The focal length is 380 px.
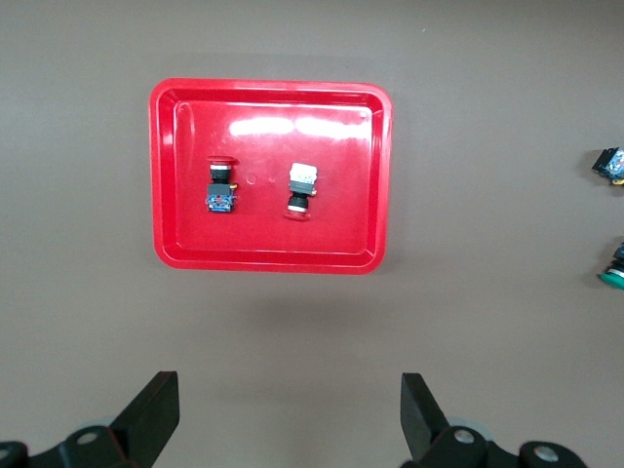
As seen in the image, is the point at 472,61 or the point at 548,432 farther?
the point at 548,432

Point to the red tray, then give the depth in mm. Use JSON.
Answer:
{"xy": [269, 250], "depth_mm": 570}

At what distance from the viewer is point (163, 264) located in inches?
22.66

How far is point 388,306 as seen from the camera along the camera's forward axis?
0.58 m

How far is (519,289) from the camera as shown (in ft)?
1.89

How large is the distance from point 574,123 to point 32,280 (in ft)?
2.77

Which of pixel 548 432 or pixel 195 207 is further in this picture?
pixel 548 432

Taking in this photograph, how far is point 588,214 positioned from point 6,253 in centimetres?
88.2

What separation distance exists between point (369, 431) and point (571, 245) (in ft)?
1.42

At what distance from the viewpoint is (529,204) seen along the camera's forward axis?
555 millimetres

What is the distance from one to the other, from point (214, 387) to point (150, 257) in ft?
0.76

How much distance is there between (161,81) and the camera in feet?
1.74

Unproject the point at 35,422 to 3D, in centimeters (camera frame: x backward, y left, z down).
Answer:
(-62.1, 46.2, 30.5)

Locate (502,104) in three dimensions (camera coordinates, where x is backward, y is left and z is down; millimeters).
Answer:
(-533, -267, -190)

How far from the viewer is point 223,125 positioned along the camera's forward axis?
1.774 feet

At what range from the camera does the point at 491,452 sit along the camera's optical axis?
10.0 centimetres

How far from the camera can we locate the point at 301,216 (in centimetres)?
54.6

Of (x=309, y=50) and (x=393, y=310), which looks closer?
(x=309, y=50)
